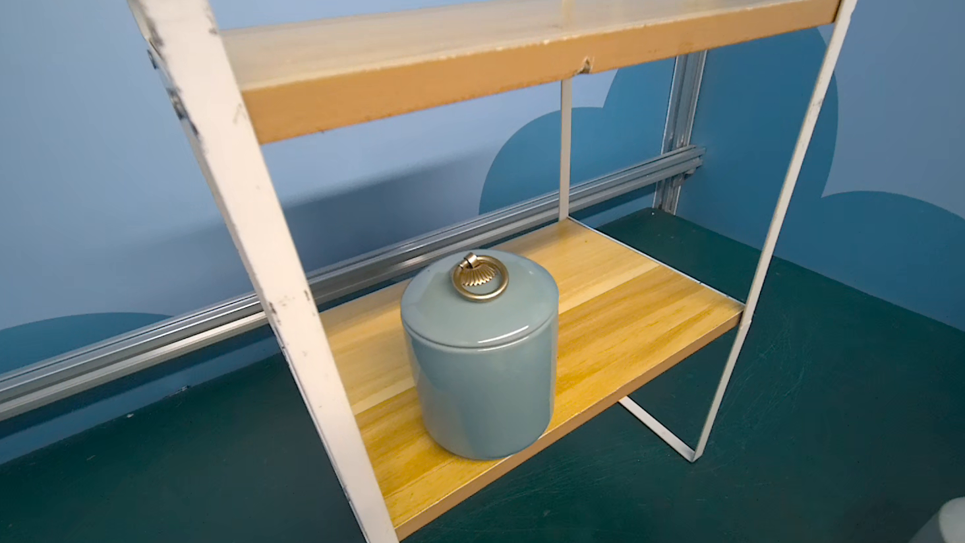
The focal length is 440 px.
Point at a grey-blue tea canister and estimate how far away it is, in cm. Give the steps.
Position in the image: (482, 300)
Edges: (475, 458), (481, 250)
Size in pixels = sqrt((481 - 475)**2 + (458 - 250)**2) = 208 px
True size ~ 9.4 cm
Depth = focal length * true size / size in pixels = 440 * 9.4 / 208 = 19.9 cm
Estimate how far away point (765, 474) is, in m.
0.390
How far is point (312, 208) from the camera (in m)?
0.536
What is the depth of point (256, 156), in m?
0.101
